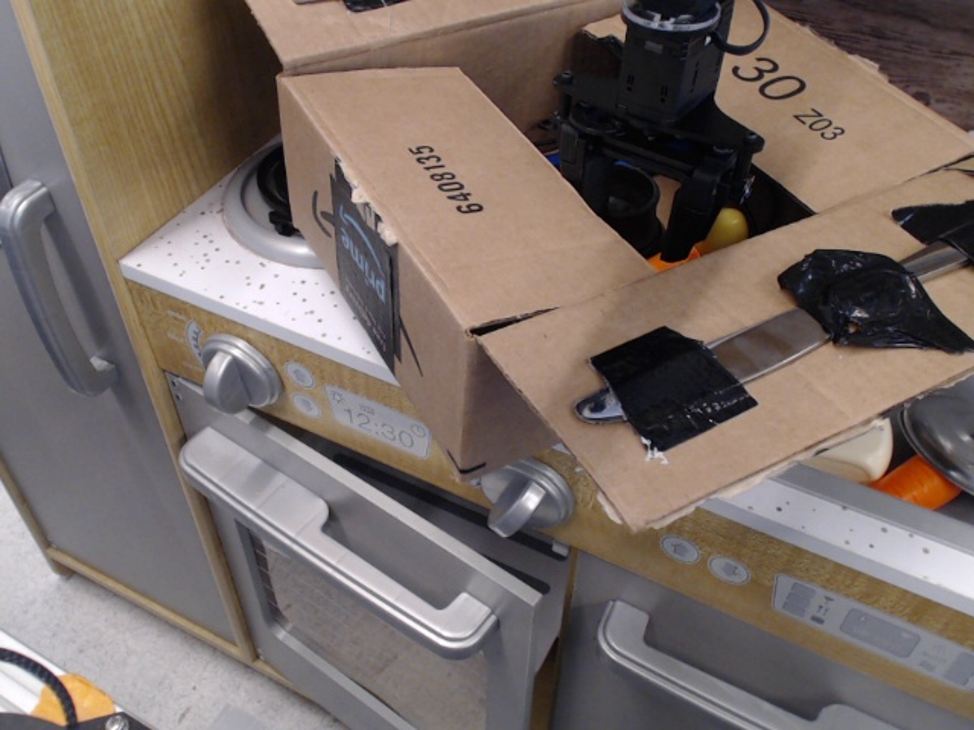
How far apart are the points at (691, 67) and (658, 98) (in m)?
0.018
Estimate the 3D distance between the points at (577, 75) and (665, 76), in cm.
5.6
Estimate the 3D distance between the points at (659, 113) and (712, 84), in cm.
3.9
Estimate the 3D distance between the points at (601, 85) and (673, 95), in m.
0.044
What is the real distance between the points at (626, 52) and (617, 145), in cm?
4.7
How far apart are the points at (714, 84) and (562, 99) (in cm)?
6.9
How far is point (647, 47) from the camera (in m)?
0.384
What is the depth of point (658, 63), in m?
0.384
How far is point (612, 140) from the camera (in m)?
0.427
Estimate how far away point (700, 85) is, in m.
0.406
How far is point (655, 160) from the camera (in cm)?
41.8
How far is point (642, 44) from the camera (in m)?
0.384
